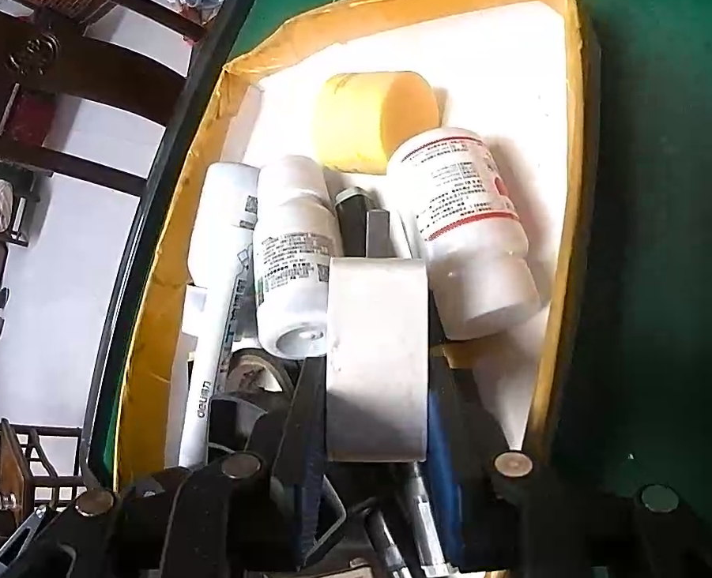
Guess how far point (412, 352) is from the lens.

About 4.3 inches.

How far is point (63, 422) located from point (623, 50)?

About 106.3 inches.

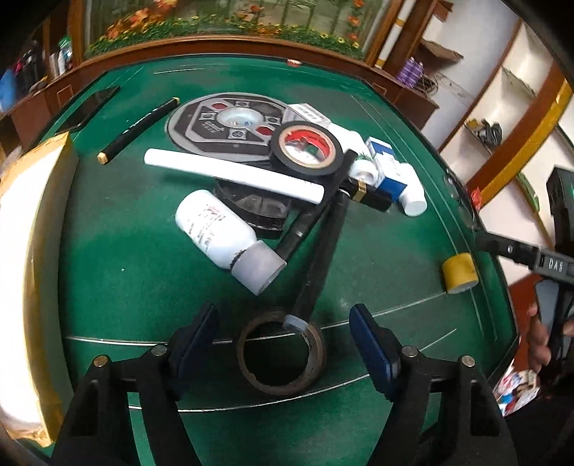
Guess how far point (375, 345) is from the lens.

About 3.0 inches.

How far is point (375, 345) located from point (151, 119)?

About 12.6 inches.

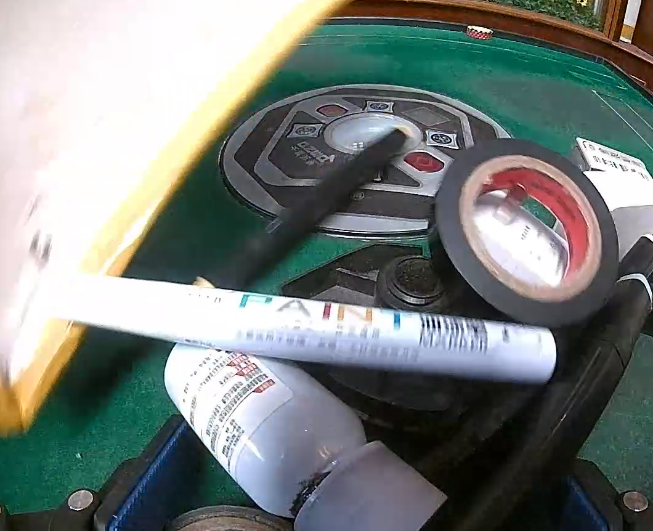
Guess how far point (624, 133) is from the lens.

About 10.3 inches.

How far is point (321, 209) located from point (624, 133)?

About 12.2 inches.

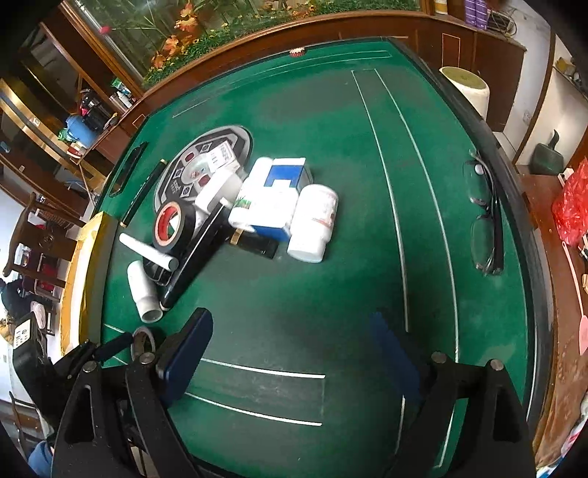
Guess how far point (315, 116) is from the lens.

About 11.2 inches.

How far is point (193, 274) located from point (184, 277)?

About 0.6 inches.

